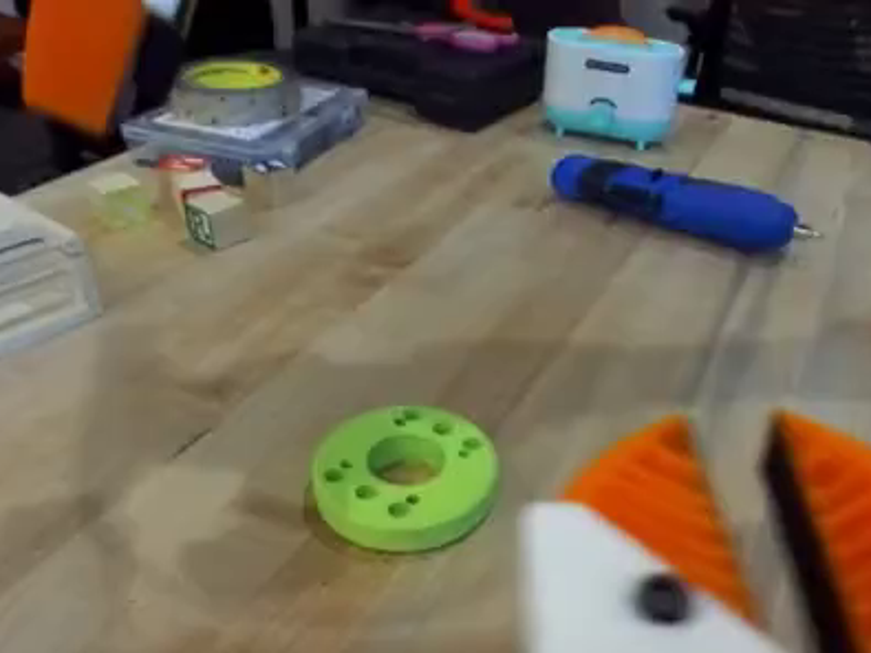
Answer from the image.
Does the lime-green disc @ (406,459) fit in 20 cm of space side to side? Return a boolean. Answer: true
